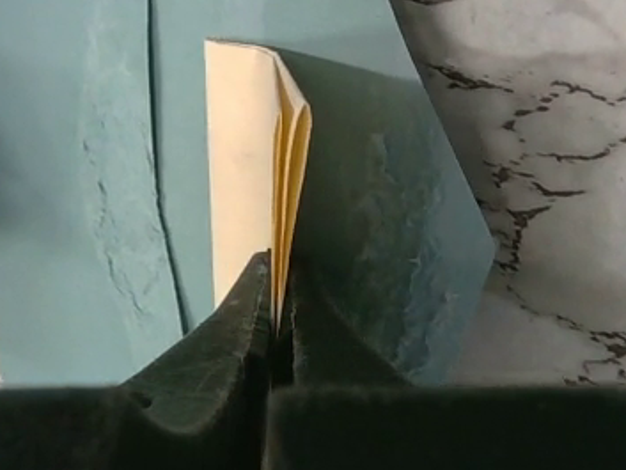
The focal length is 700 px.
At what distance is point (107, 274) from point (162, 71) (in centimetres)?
6.2

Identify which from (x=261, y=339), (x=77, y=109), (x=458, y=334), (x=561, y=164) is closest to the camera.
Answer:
(x=261, y=339)

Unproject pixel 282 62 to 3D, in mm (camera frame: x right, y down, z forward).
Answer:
(-6, -36, 141)

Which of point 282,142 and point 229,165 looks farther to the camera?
point 229,165

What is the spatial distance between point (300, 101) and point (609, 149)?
2.18 inches

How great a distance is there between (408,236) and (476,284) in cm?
1.6

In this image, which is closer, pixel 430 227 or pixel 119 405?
pixel 119 405

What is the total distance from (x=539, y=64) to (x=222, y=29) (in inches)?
2.64

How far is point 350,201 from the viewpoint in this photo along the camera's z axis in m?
0.14

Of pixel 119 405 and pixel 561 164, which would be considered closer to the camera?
pixel 119 405

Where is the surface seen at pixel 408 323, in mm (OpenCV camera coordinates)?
(20, 18, 148)

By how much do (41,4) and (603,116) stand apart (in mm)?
136

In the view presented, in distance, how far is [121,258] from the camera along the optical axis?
187mm

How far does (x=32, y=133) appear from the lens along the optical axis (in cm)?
18.9

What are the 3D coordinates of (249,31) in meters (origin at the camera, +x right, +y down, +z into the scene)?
(-0.014, -0.043, 0.144)

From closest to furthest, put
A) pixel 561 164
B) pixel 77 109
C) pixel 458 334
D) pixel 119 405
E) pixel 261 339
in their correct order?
pixel 119 405 → pixel 261 339 → pixel 561 164 → pixel 458 334 → pixel 77 109

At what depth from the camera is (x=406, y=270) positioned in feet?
0.47

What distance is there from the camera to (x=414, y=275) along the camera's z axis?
14.3 cm

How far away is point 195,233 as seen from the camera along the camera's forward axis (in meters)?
0.17

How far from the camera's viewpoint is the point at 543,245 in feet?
0.43

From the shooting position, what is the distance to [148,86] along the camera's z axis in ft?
0.53

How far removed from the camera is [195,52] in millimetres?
152

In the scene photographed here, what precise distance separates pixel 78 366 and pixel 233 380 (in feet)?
0.48
